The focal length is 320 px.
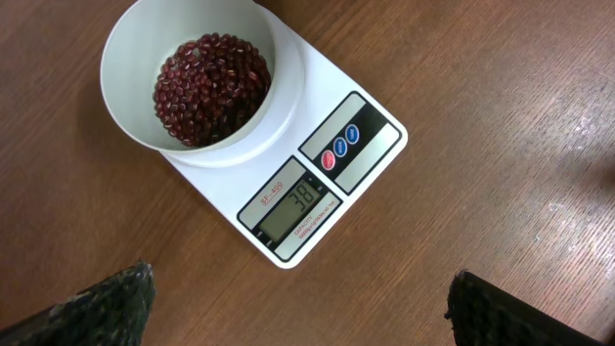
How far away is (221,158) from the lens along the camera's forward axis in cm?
24.4

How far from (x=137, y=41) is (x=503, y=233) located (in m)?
0.319

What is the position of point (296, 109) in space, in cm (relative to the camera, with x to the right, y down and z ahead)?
(-0.9, -5.1, 25.8)

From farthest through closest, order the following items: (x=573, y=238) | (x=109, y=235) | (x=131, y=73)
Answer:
1. (x=109, y=235)
2. (x=573, y=238)
3. (x=131, y=73)

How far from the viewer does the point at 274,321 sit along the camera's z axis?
0.852 ft

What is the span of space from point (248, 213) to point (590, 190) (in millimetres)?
278

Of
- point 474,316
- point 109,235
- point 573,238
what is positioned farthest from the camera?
point 109,235

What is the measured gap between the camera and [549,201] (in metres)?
0.258

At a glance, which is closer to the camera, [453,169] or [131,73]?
[131,73]

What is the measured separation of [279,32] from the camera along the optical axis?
0.252 metres

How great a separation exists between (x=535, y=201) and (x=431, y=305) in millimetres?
121

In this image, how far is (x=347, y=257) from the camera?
263mm

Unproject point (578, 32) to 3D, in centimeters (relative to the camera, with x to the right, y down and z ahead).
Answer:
(23.7, -12.3, 27.7)

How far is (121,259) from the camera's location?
277 millimetres

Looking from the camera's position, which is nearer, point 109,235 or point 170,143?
point 170,143

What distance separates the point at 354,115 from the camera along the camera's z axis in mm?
259

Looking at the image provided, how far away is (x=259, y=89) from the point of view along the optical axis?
23.7 centimetres

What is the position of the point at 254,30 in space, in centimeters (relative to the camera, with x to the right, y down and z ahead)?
(-3.8, -10.3, 23.0)

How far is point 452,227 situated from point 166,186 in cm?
24.9

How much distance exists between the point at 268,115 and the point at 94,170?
0.590 ft

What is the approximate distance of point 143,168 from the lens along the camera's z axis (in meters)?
0.289

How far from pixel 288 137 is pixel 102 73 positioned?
0.444 ft

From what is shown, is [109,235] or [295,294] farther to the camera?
[109,235]
